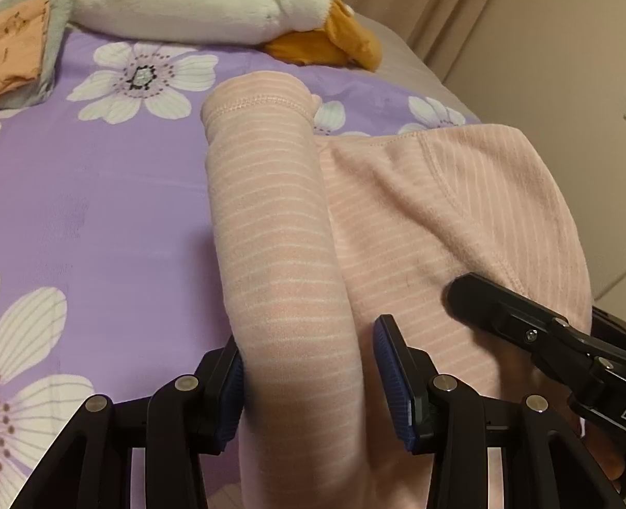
How distant is the purple flowered bedspread near x=62, y=196 from the spot at pixel x=280, y=385? Reply in plain English. Not visible? Then just say 'not visible'.
It's about 296 mm.
